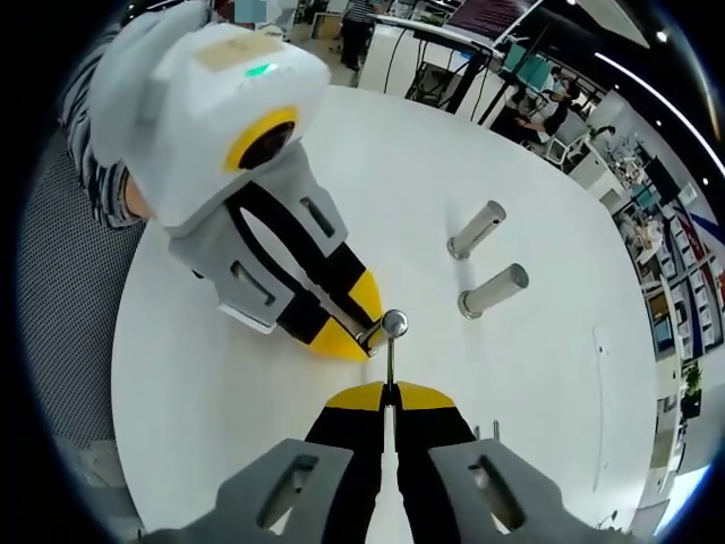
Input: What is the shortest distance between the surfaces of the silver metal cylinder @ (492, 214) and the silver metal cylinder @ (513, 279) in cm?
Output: Approx. 3.4 cm
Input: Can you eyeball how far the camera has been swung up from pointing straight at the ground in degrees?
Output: Approx. 29°
